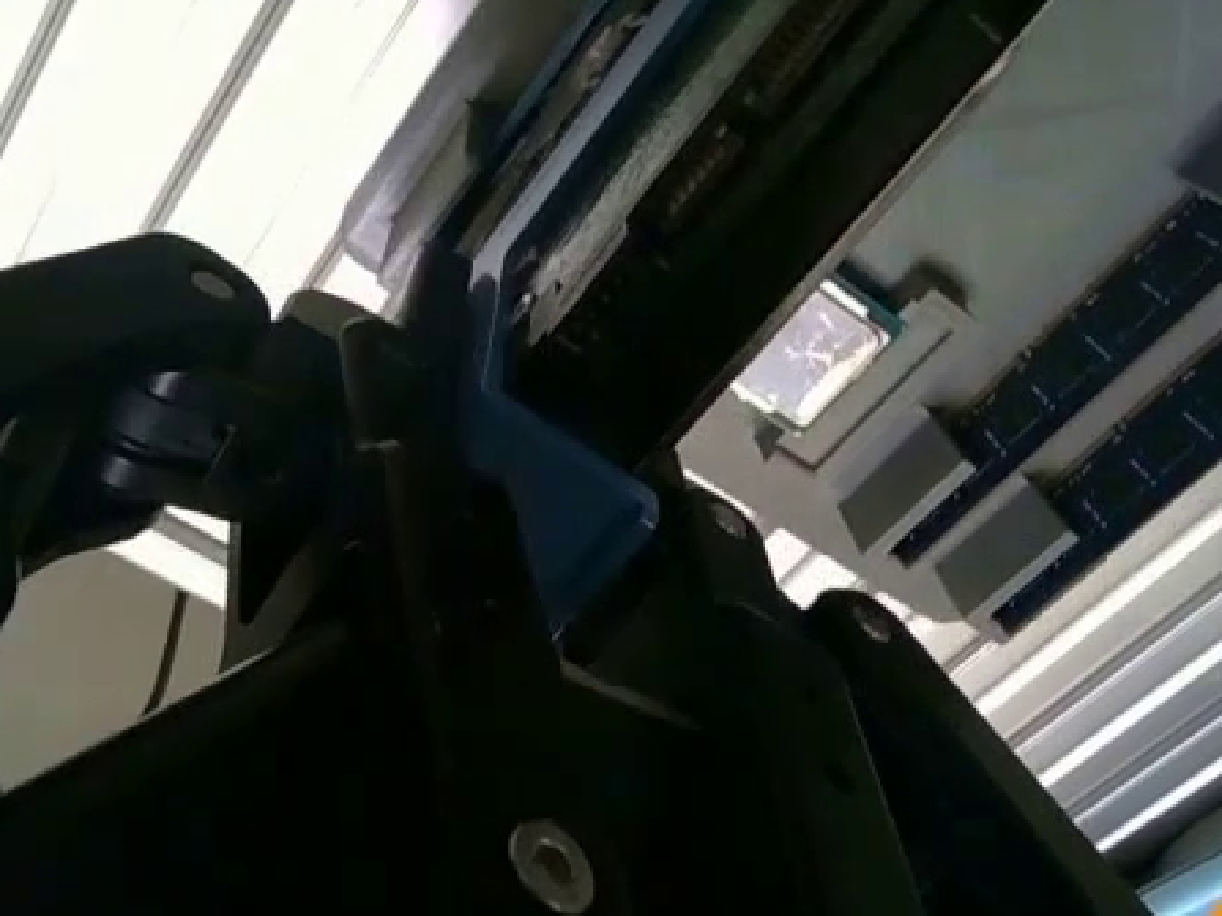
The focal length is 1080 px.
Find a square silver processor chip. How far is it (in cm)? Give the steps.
Position in the image: (829, 340)
Endpoints: (761, 409), (864, 307)
Span in pixels = √((864 − 761)² + (409 − 307)²) = 145 px
Actual span ≈ 3.3 cm
Depth = focal length × actual span / span in pixels = 1080 × 3.3 / 145 = 24.6 cm
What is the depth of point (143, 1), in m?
0.233
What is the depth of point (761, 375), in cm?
25.1
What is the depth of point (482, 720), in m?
0.071
